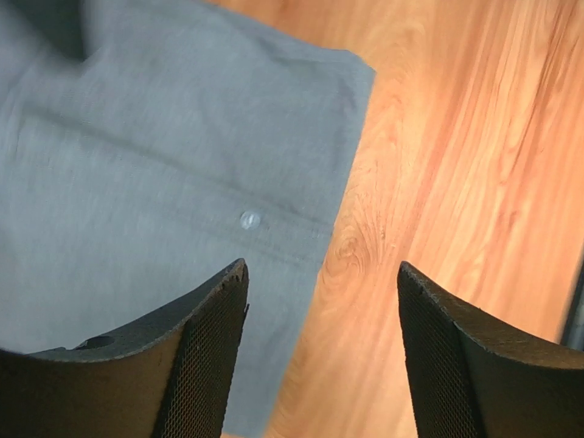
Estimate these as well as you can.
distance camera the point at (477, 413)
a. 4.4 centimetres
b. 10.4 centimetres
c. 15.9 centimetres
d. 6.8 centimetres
d
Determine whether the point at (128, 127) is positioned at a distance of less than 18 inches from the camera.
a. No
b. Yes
b
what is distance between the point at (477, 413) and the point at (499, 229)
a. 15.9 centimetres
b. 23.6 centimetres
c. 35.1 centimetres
b
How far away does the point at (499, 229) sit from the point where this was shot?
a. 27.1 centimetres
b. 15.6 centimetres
a
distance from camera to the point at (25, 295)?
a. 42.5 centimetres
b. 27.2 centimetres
b
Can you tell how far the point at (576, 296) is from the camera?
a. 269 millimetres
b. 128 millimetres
a
